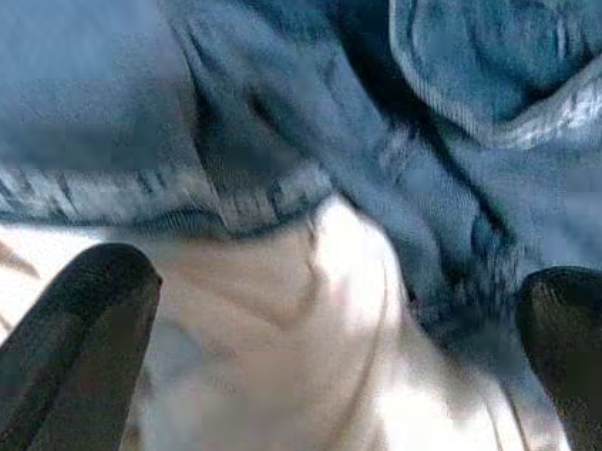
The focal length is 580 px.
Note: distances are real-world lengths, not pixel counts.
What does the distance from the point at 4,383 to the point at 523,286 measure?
8.4 centimetres

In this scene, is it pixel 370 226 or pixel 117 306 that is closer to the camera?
pixel 117 306

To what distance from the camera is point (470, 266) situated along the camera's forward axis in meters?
0.160

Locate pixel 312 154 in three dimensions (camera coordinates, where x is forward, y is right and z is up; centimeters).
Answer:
(15.7, 0.3, 1.9)

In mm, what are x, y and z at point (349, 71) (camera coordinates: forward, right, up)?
(162, 14, 43)

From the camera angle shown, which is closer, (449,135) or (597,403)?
(597,403)

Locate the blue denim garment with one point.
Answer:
(263, 51)

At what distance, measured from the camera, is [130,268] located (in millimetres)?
87

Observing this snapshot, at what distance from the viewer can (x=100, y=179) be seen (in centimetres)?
13.6

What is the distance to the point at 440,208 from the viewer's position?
0.161 m

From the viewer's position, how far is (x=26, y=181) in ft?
0.436

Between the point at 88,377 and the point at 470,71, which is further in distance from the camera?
the point at 470,71

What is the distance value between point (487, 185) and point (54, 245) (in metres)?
0.112

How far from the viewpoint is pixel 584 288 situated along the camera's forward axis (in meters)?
0.087

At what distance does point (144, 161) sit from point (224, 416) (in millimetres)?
65

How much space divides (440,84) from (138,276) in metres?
0.098

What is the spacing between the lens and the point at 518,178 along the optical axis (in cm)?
15.4

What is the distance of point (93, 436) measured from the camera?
74mm
